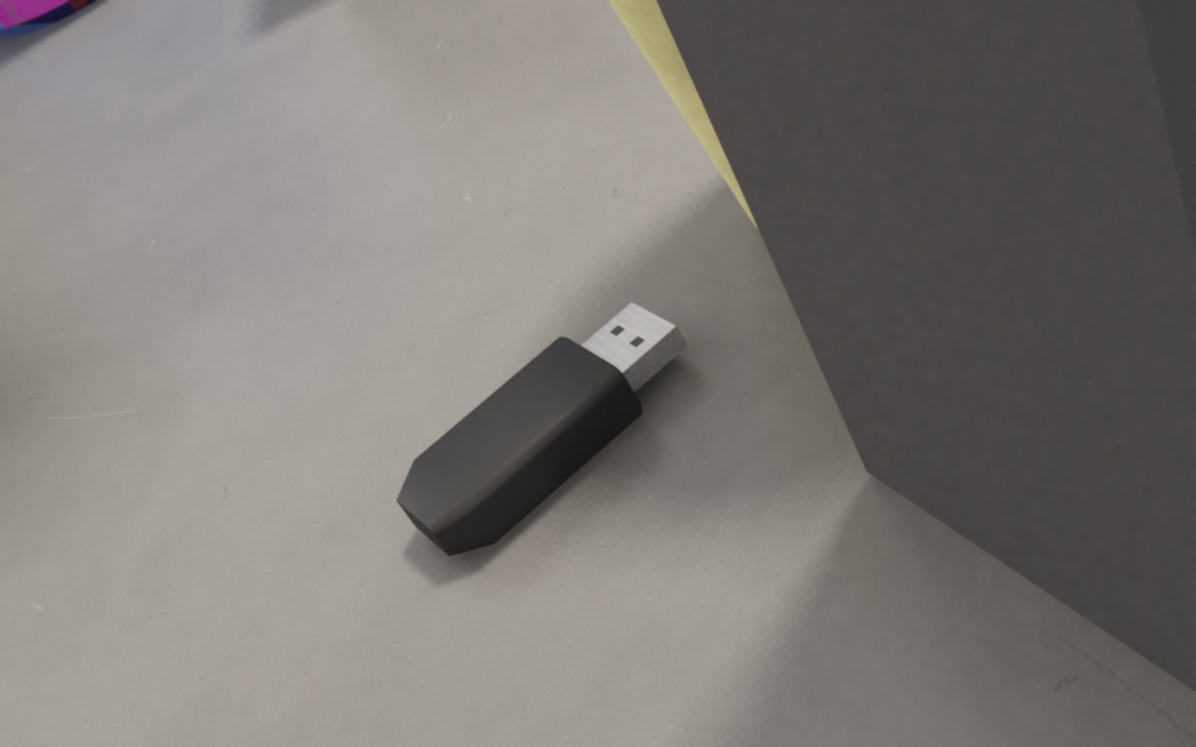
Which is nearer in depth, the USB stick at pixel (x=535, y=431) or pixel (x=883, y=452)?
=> Pixel (x=883, y=452) is nearer the lens.
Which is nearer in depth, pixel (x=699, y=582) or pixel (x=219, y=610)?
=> Pixel (x=699, y=582) is nearer the lens.
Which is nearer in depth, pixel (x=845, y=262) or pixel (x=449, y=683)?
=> Pixel (x=845, y=262) is nearer the lens.
